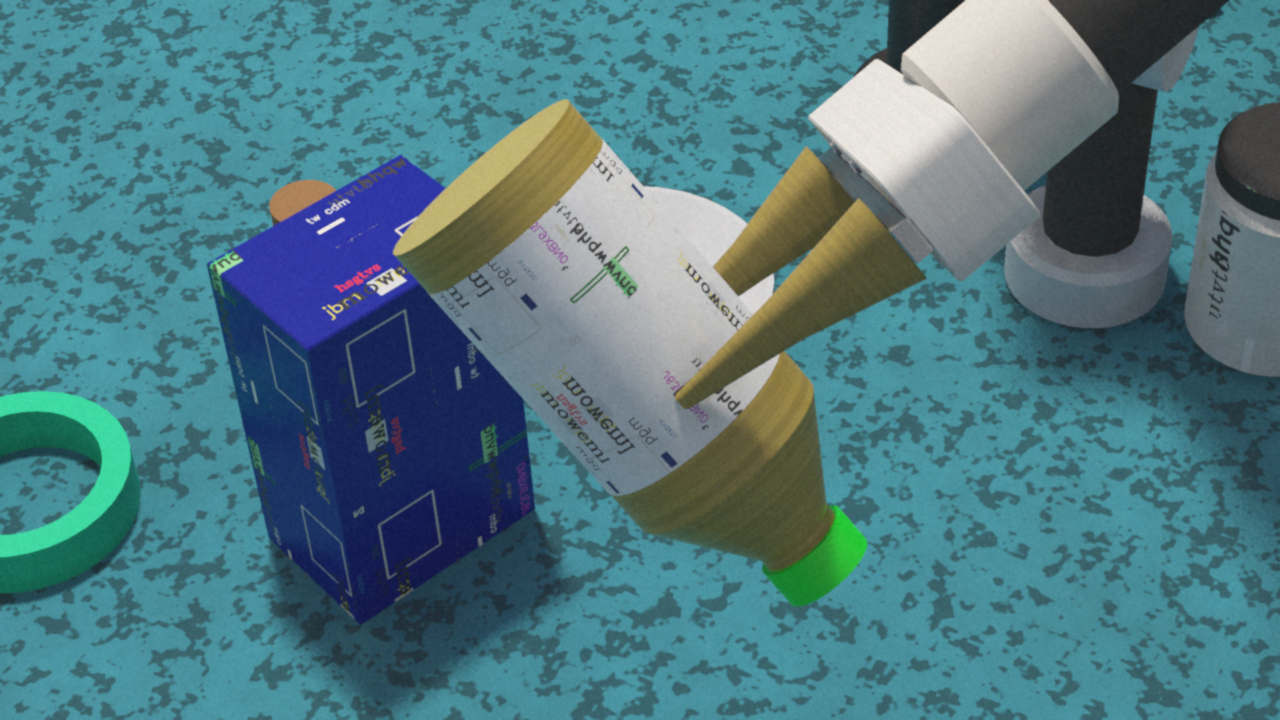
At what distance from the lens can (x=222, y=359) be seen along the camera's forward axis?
1.165 meters

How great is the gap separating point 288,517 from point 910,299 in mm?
327

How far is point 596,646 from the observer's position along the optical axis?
1.029 m

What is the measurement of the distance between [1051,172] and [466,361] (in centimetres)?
30.6

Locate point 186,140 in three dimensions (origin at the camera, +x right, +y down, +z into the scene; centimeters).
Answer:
(-24.2, -11.7, 128.6)

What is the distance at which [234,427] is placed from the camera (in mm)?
1131

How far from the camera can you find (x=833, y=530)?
712 millimetres

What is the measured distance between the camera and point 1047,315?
115.2 centimetres

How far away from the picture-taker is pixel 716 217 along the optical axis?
1195 mm

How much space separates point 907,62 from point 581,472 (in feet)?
1.467

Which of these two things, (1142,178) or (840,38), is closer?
(1142,178)

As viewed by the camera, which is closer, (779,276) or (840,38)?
(779,276)

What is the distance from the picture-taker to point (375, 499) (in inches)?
39.47

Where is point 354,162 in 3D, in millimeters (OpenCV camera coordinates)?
(-150, -104, 1267)

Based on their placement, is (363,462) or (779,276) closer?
(363,462)

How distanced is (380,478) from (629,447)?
0.333 meters

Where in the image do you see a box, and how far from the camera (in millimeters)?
(366,398), 965 millimeters

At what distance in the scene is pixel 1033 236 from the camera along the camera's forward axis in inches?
45.29
